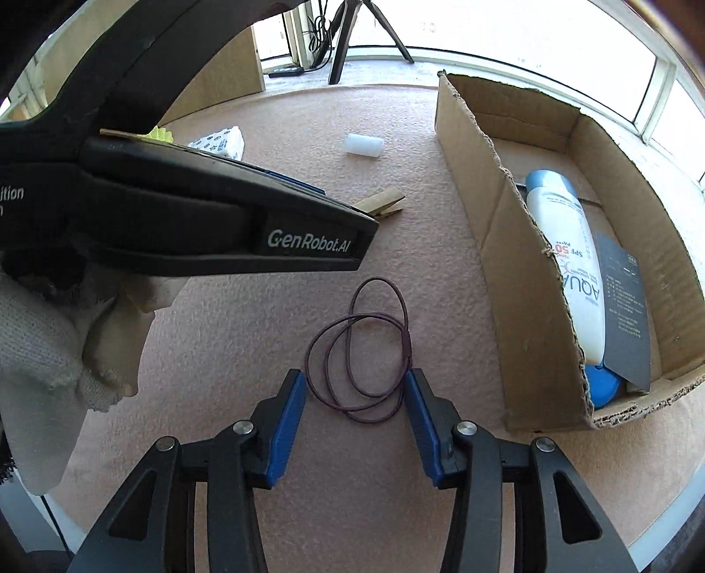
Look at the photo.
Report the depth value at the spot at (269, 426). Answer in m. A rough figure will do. 0.08 m
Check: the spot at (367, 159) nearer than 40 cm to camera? yes
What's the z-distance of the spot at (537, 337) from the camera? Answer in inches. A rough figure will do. 3 in
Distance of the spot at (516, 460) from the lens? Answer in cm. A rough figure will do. 6 cm
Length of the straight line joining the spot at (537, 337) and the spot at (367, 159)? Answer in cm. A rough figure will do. 18 cm
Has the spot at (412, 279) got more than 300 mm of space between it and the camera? no
